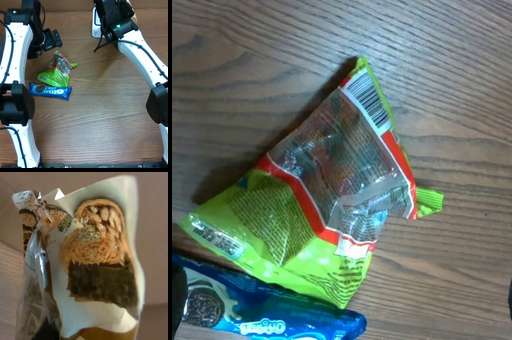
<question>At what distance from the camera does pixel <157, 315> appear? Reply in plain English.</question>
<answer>The range from the camera to pixel <157, 315> is 26.8 inches.</answer>
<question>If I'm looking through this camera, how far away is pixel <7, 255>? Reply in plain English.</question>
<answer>In camera coordinates, pixel <7, 255> has a depth of 12.3 inches.</answer>
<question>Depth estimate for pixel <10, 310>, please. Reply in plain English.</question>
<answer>The camera is separated from pixel <10, 310> by 11.1 inches.</answer>
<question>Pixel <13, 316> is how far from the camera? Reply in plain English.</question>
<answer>The distance between the lens and pixel <13, 316> is 11.1 inches.</answer>
